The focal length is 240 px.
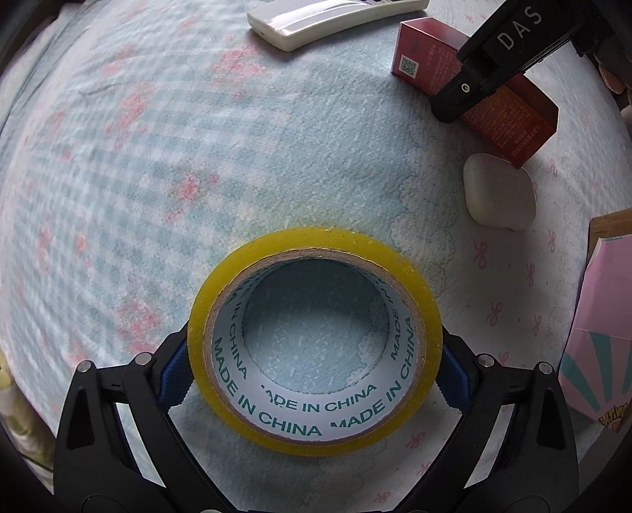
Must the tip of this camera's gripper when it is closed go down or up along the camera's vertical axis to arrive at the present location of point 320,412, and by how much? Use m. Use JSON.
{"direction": "down", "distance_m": 0.045}

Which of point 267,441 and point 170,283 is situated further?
point 170,283

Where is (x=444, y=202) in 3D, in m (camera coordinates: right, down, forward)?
(0.069, -0.021, 0.117)

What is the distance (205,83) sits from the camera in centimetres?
12.3

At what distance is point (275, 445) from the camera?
0.072m

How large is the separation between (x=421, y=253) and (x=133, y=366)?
136 mm

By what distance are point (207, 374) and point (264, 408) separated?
3.2 centimetres

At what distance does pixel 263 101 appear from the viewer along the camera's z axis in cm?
12.1

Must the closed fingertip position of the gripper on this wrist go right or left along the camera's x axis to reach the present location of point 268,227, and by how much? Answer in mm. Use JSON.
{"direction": "left", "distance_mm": 23}

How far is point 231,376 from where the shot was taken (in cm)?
8.6

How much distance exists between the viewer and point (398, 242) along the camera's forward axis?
0.115 m

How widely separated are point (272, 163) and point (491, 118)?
0.121 meters

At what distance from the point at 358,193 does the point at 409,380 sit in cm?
8.7

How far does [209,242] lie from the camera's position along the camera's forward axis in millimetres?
115

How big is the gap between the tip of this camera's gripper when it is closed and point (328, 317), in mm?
18

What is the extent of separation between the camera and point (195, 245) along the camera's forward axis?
115 millimetres

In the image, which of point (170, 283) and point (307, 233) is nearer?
point (307, 233)

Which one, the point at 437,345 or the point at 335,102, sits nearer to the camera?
the point at 437,345

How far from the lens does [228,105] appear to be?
0.121 m

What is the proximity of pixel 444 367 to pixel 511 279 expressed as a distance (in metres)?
0.081

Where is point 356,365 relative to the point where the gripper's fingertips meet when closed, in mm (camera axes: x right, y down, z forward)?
(20, 28, -20)

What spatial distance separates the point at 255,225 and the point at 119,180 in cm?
10.5

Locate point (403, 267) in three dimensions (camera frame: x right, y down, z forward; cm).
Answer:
(2.9, 0.9, 7.8)

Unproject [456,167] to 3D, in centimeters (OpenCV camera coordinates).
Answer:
(8.0, -4.2, 11.9)

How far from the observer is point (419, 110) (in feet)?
0.400
